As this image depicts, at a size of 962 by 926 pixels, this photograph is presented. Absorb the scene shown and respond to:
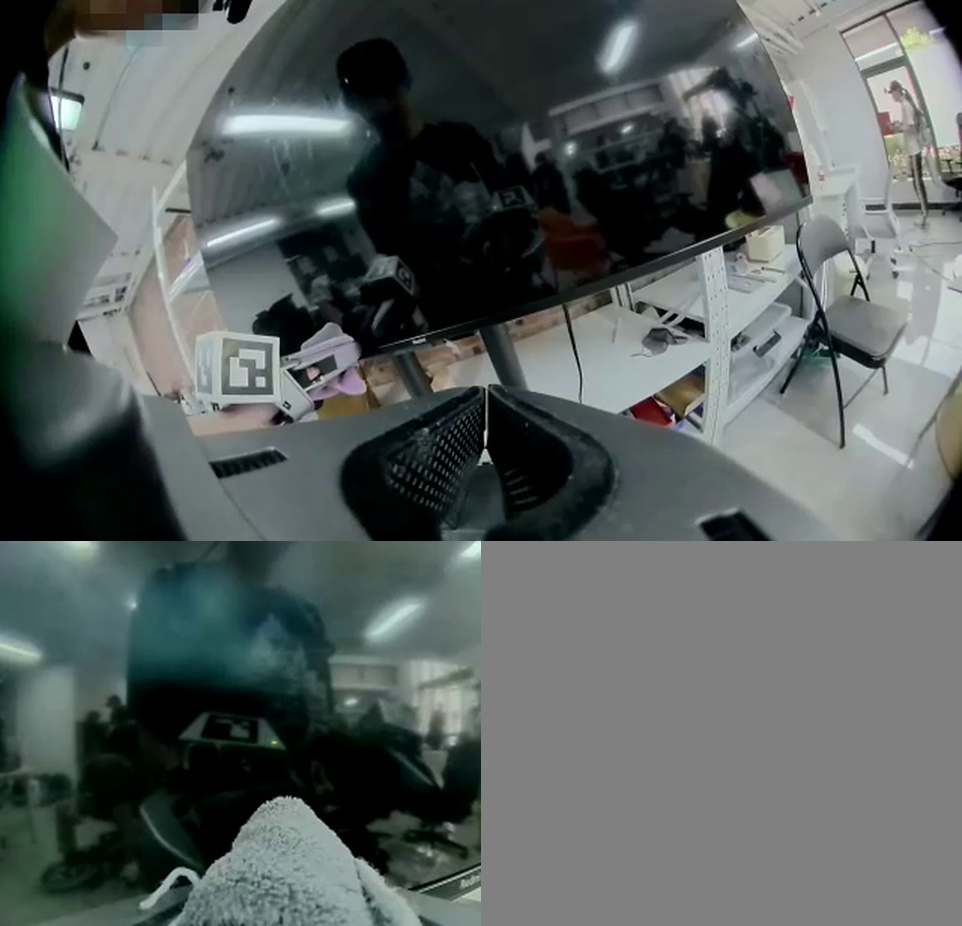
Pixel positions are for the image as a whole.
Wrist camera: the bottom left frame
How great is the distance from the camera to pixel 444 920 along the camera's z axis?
0.058 metres

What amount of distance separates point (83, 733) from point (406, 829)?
156mm

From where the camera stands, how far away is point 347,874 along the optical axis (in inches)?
2.83

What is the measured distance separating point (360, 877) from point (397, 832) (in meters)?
0.058

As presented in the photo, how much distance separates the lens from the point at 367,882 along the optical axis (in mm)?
72

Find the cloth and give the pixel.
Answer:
[283,916]

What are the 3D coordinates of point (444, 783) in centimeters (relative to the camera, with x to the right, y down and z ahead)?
(11.1, 2.7, 12.1)

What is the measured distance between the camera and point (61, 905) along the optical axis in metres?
0.099

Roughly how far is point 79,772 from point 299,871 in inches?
4.20

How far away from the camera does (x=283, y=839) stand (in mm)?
80

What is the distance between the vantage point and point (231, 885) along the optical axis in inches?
2.51

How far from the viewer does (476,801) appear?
0.124 m

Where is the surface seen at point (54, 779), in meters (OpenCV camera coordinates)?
(-0.080, 0.019, 0.106)

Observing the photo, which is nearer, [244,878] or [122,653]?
[244,878]

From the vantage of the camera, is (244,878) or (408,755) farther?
(408,755)

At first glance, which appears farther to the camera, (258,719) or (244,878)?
(258,719)

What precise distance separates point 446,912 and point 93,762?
15.1 centimetres

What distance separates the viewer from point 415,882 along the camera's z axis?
116 mm
